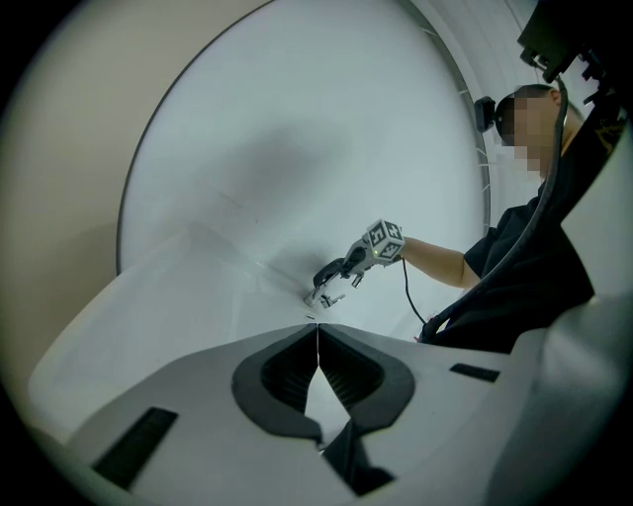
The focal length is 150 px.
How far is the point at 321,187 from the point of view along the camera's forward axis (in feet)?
1.67

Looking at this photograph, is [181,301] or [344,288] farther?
[344,288]

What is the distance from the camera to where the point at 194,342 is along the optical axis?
0.27m

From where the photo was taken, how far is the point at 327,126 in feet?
1.40

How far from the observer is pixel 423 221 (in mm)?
780

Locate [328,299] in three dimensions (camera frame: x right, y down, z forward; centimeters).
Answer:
(5.4, 21.6, 63.3)

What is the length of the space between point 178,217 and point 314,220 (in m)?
0.45

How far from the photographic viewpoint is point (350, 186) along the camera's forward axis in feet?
1.78

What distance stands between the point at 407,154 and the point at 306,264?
0.71m

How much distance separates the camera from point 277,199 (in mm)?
468

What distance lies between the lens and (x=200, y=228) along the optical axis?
396 millimetres

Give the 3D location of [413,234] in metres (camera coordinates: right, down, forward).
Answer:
(0.567, -0.093, 0.779)

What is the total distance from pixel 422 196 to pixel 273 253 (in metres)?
0.84

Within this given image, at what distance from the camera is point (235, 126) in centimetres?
33.7

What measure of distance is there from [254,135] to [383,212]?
592 mm

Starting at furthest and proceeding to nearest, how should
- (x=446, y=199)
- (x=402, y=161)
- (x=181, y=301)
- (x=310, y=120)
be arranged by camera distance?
(x=446, y=199) > (x=402, y=161) > (x=310, y=120) > (x=181, y=301)

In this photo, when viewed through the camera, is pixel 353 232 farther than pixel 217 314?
Yes
